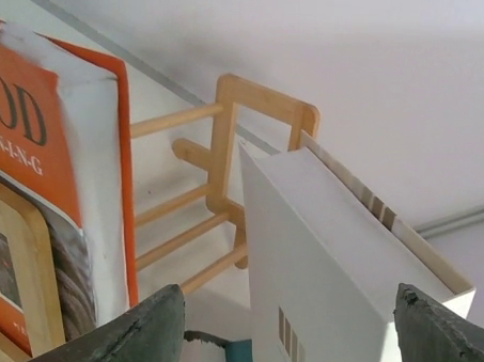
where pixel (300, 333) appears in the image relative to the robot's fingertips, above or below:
Below
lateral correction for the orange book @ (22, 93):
Left
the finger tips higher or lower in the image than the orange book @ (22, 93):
Lower
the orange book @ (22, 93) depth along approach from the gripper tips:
13.0 cm
